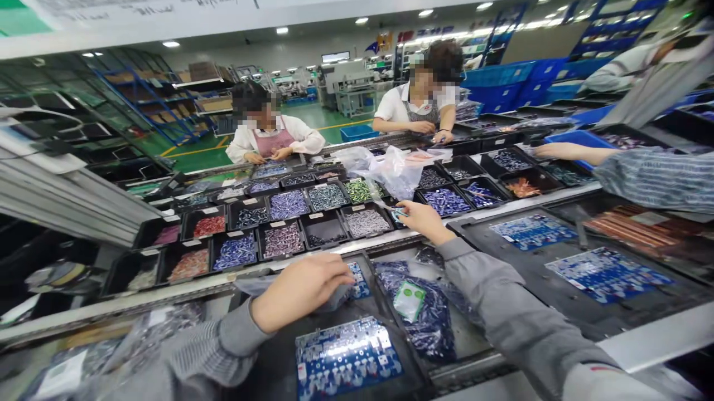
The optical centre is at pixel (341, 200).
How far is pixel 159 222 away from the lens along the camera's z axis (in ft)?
1.88

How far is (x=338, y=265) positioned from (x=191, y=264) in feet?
1.59

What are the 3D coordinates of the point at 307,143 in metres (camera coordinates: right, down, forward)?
(-0.189, -0.421, 0.985)

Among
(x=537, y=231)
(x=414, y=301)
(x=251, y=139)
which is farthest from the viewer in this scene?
(x=251, y=139)

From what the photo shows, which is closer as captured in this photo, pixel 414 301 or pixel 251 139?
pixel 414 301

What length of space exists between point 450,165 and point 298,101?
9134 millimetres

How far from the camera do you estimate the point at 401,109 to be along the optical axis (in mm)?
1058

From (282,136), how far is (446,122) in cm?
90.5

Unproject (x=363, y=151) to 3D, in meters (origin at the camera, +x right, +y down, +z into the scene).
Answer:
(0.081, -0.244, 0.660)

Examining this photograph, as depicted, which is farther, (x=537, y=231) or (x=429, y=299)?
(x=537, y=231)

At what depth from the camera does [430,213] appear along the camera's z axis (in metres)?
0.40

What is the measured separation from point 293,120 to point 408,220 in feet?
3.46

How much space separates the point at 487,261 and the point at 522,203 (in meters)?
0.43

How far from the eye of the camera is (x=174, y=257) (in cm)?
48.6

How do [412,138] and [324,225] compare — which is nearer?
[324,225]

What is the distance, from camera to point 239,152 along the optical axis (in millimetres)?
1044

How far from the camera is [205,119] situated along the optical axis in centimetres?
495.8

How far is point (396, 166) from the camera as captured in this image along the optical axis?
469 millimetres

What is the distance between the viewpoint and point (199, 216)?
0.56m

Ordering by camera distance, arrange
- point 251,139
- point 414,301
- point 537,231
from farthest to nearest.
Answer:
point 251,139 → point 537,231 → point 414,301

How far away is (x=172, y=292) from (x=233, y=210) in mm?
292

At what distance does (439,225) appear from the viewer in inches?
14.74

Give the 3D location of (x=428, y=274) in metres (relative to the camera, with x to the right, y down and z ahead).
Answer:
(0.236, 0.266, 0.482)
